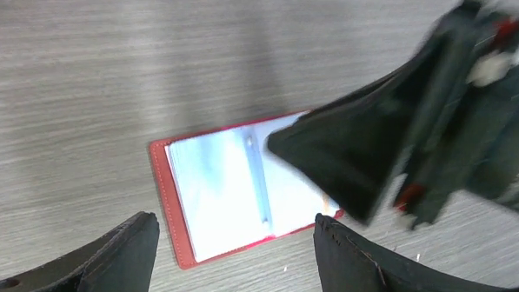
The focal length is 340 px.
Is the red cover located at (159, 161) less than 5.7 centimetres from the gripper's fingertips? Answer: no
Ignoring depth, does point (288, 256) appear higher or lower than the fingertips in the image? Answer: lower
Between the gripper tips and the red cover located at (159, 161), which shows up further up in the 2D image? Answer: the red cover located at (159, 161)
